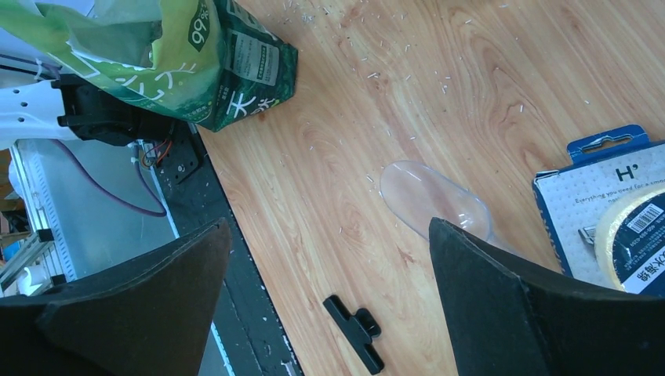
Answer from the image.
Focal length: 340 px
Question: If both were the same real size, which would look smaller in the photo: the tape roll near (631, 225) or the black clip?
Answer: The black clip.

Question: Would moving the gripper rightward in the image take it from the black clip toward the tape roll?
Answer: Yes.

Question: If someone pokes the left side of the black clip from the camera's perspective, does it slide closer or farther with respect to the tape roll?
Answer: Closer.

